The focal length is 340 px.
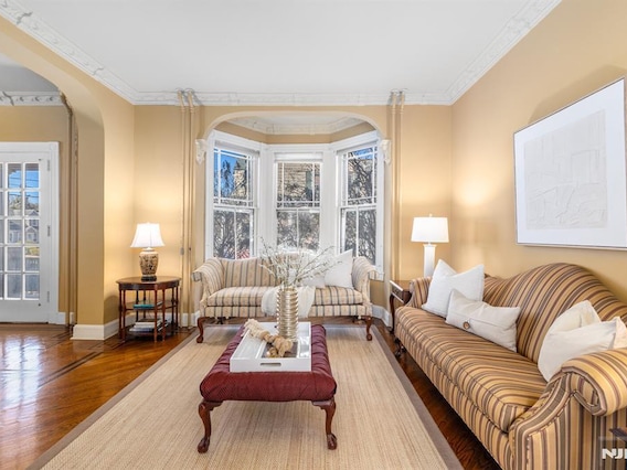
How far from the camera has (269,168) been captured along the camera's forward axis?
5.52 meters

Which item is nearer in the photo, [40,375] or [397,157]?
[40,375]

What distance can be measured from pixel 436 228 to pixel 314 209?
219cm

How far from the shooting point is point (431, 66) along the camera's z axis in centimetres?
373

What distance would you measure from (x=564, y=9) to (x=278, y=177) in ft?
13.0

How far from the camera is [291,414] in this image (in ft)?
7.83

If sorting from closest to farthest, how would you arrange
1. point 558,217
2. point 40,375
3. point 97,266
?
point 558,217, point 40,375, point 97,266

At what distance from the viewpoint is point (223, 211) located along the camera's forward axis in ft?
16.9

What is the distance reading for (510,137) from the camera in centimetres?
310

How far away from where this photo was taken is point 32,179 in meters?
4.56

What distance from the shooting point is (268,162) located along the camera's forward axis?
18.1 ft

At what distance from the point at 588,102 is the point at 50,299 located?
5989 millimetres

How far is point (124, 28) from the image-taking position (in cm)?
307

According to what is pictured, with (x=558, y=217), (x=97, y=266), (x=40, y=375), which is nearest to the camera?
(x=558, y=217)

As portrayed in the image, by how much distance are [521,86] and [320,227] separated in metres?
3.21

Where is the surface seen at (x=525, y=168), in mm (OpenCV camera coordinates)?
(1741, -547, 2791)

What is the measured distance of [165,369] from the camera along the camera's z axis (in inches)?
126

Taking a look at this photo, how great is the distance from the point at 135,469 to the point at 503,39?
4247 mm

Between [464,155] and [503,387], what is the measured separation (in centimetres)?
307

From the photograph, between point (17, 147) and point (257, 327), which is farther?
point (17, 147)

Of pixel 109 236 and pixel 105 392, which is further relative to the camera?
pixel 109 236

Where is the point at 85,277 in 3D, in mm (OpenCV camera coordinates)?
(-2700, 504, 4073)

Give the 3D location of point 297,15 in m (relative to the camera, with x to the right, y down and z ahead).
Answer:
(-0.13, -1.83, 2.86)
